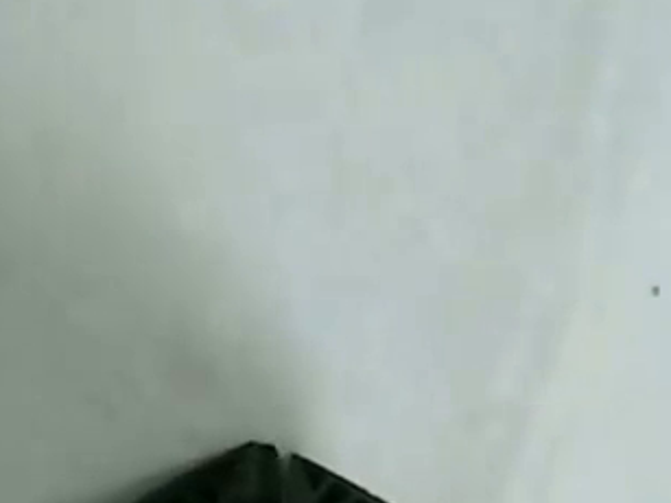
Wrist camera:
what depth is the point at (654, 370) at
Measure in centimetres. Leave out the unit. 12.9
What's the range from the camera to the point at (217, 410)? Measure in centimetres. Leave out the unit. 11.8
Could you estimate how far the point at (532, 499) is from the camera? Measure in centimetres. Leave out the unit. 12.7
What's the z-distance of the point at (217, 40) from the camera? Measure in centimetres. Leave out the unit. 11.4
